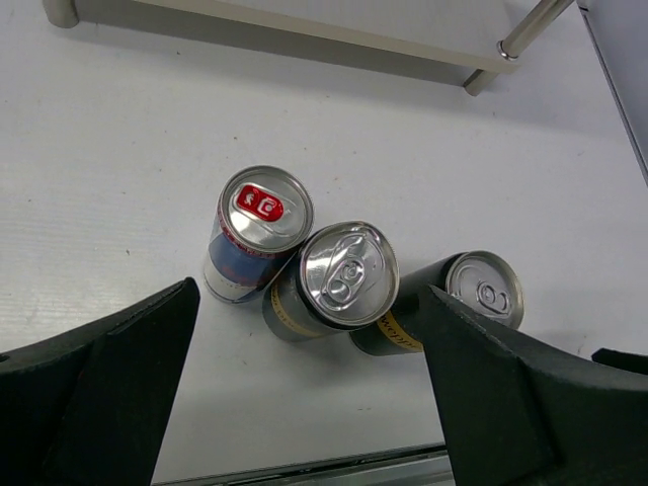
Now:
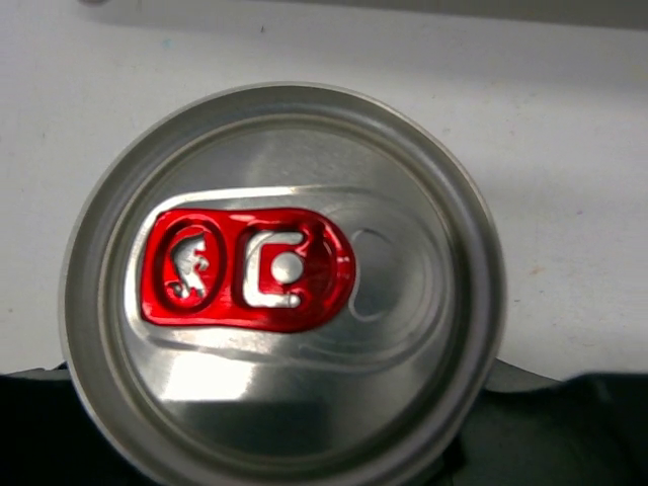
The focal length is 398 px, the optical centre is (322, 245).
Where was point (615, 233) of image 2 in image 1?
[371, 162]
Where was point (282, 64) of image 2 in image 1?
[192, 72]
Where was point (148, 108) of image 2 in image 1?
[110, 90]
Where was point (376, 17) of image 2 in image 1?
[242, 53]
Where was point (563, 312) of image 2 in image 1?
[350, 197]
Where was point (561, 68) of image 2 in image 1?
[340, 85]
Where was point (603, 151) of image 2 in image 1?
[363, 125]
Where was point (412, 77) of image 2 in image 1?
[265, 84]
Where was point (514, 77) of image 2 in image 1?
[317, 88]
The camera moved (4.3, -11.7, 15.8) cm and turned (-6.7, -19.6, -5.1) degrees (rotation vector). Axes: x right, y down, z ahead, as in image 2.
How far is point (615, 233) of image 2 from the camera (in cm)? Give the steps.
Match in image 1: (371, 162)
Lens distortion: small
With the camera's turn undone = (371, 162) rotated by (6.7, 19.6, 5.1) degrees = (537, 111)
Parallax in y = 111 − 233 = -122 px
Pixels from centre = 111 − 245 = -134 px
Depth = (focal length × move down − pixels from centre × move ahead) ÷ parallax = (398 × (-11.7) − (-134) × 15.8) ÷ (-122) = (-4656.6 − (-2117.2)) ÷ (-122) = -2539.4 ÷ (-122) = 20.8 cm
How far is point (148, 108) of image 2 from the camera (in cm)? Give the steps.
Match in image 1: (110, 90)
Lens distortion: small
With the camera's turn undone = (110, 90) rotated by (6.7, 19.6, 5.1) degrees = (272, 42)
Parallax in x = 272 − 148 = 124 px
Pixels from centre = 272 − 322 = -50 px
Depth = (focal length × move right − pixels from centre × move ahead) ÷ parallax = (398 × 4.3 − (-50) × 15.8) ÷ 124 = (1711.4 − (-790)) ÷ 124 = 2501.4 ÷ 124 = 20.2 cm
